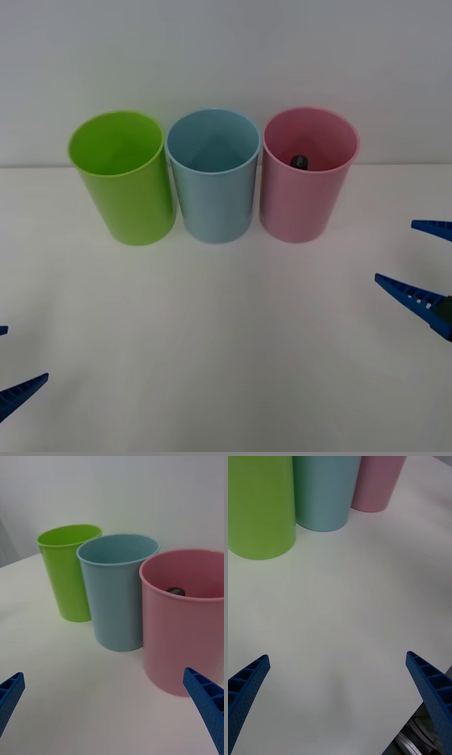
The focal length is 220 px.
the point at (180, 626) further from lens than the point at (17, 459) -> no
Is the point at (60, 538) more in the foreground than the pink bin near (187, 641)? -> no
Which is nearer to the camera, would you say: the point at (106, 694) or the point at (175, 738)? -> point at (175, 738)
Would you say the point at (130, 532) lies more than 26 cm from where the camera is? -> yes
How far from the camera would you say the point at (126, 474) is? Use centimeters. Leave out the unit. -> 56.2
